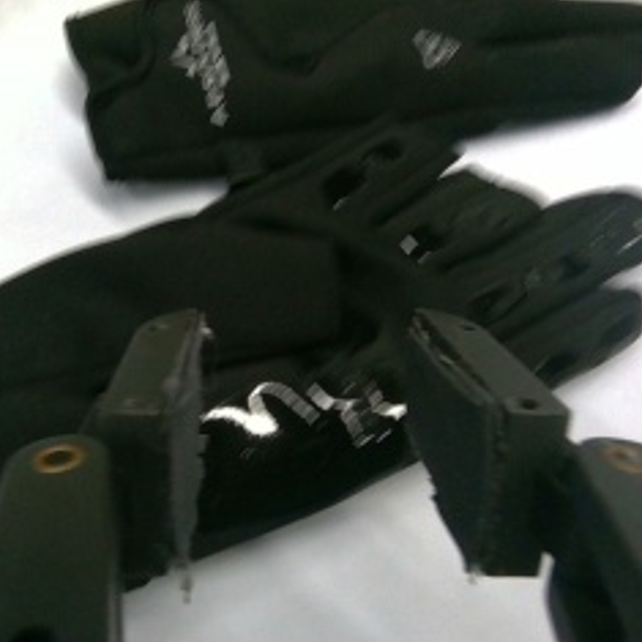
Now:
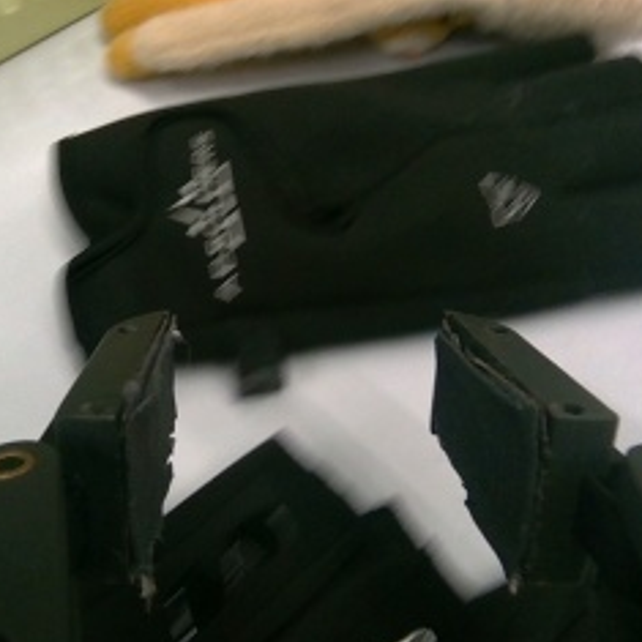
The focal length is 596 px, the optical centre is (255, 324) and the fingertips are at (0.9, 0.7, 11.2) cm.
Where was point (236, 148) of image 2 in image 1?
[218, 12]
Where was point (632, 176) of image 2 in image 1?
[531, 34]
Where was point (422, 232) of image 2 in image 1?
[370, 72]
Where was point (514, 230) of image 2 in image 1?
[441, 71]
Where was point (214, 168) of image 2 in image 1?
[203, 26]
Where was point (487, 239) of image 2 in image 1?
[420, 77]
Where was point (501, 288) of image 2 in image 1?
[431, 114]
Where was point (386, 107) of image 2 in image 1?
out of view
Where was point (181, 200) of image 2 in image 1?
[179, 50]
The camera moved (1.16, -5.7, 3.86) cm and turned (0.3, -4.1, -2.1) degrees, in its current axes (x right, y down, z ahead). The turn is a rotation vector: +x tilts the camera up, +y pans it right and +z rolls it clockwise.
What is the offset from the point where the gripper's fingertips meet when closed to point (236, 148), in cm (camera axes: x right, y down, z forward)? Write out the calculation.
Match in image 1: (218, 12)
Lens distortion: small
Without the rotation = (218, 12) rotated by (-0.3, 4.1, 2.1) degrees = (272, 16)
Shift in y = 16 - 148 = -132 px
Pixels from centre = 16 - 324 = -308 px
Depth = (focal length * move down - pixels from centre * move ahead) / shift = (596 * (-5.7) - (-308) * 3.86) / (-132) = (-3397.2 - (-1188.88)) / (-132) = -2208.32 / (-132) = 16.7 cm
Right of the camera = (x - centre x) * depth / focal length = (236 - 255) * 16.7 / 596 = -0.5 cm
Down from the camera = (y - centre y) * depth / focal length = (148 - 324) * 16.7 / 596 = -4.9 cm
Offset = (right, down, depth) - fingertips = (-0.5, -4.9, 16.7) - (0.9, 0.7, 11.2) = (-1.4, -5.6, 5.5) cm
Is that point where the fingertips would close? no
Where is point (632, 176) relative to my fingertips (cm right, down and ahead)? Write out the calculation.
Match in image 1: (531, 34)
Lens distortion: small
Without the rotation = (531, 34) rotated by (-0.3, 4.1, 2.1) degrees = (595, 38)
Shift in y = 38 - 176 = -138 px
Pixels from centre = 38 - 324 = -286 px
Depth = (focal length * move down - pixels from centre * move ahead) / shift = (596 * (-5.7) - (-286) * 3.86) / (-138) = (-3397.2 - (-1103.96)) / (-138) = -2293.24 / (-138) = 16.6 cm
Right of the camera = (x - centre x) * depth / focal length = (632 - 255) * 16.6 / 596 = 10.5 cm
Down from the camera = (y - centre y) * depth / focal length = (176 - 324) * 16.6 / 596 = -4.1 cm
Offset = (right, down, depth) - fingertips = (10.5, -4.1, 16.6) - (0.9, 0.7, 11.2) = (9.6, -4.8, 5.4) cm
Is that point where the fingertips would close? no
